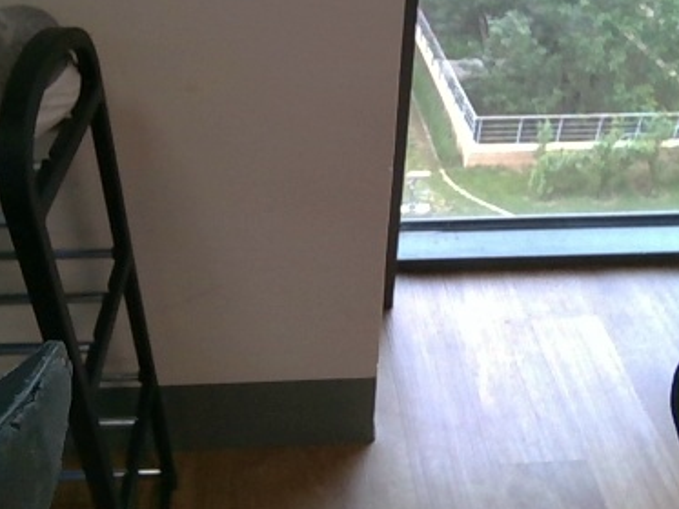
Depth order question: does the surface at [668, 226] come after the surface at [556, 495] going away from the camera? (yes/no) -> Yes.
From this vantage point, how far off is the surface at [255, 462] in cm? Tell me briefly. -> Maybe 90.0 centimeters.
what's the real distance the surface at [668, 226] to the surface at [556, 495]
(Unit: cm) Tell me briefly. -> Looks like 60.1 centimeters.
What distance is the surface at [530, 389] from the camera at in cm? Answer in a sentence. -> It's about 100.8 centimeters away.
